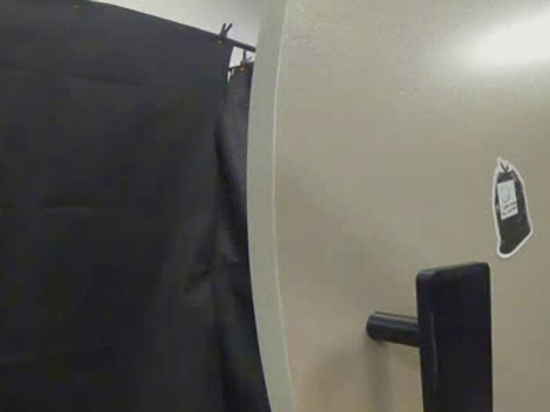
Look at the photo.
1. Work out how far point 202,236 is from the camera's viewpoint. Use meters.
1.265
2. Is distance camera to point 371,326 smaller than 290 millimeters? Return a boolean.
True
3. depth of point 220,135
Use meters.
1.368
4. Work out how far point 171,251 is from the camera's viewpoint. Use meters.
1.183
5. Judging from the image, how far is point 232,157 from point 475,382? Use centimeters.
125.3
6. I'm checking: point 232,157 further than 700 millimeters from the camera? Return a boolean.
True
